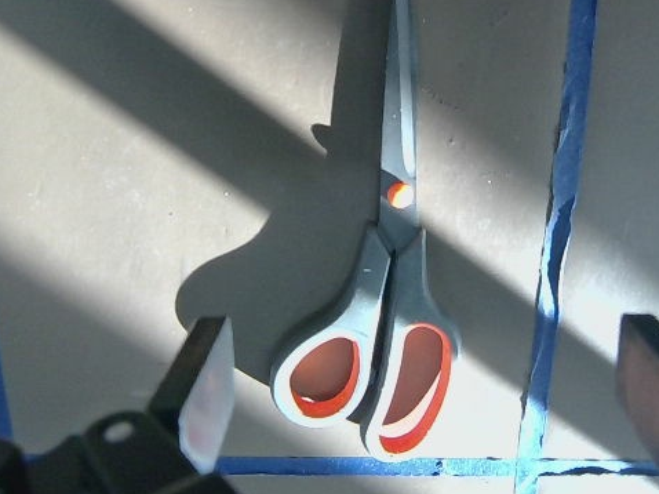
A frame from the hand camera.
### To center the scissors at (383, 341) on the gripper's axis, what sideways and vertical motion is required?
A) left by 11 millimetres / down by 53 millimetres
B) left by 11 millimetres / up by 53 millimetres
A)

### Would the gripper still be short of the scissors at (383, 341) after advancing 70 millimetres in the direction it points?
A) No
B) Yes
B)

